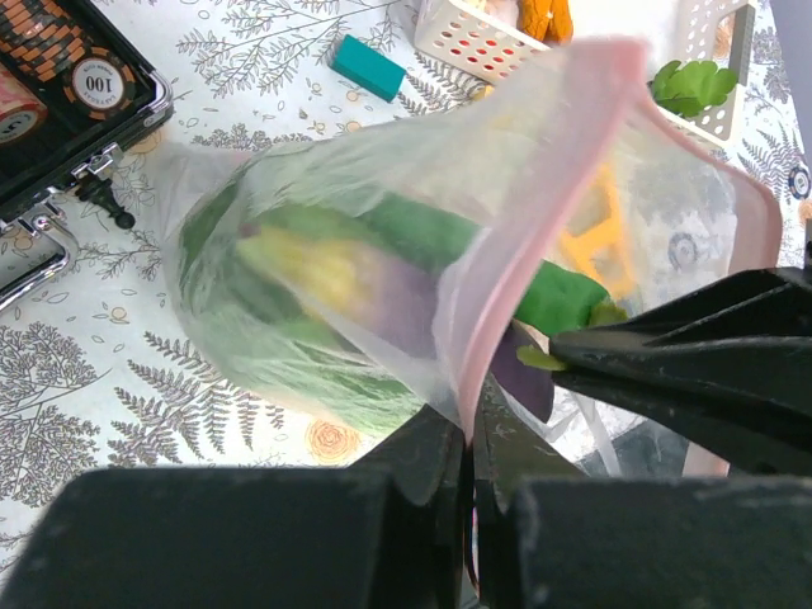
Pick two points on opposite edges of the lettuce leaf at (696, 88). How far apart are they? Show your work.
Real span ≈ 6.5 cm
Opposite edges: (659, 70), (724, 102)
Span in pixels = sqrt((724 - 659)^2 + (102 - 70)^2) = 72 px
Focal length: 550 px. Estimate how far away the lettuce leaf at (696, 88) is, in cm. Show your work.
Depth = focal length * real span / span in pixels = 550 * 6.5 / 72 = 49.7 cm
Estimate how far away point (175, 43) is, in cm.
35.3
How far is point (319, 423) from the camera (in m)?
0.388
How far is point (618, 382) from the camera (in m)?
0.173
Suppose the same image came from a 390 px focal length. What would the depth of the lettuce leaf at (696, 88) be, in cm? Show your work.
Depth = focal length * real span / span in pixels = 390 * 6.5 / 72 = 35.2 cm
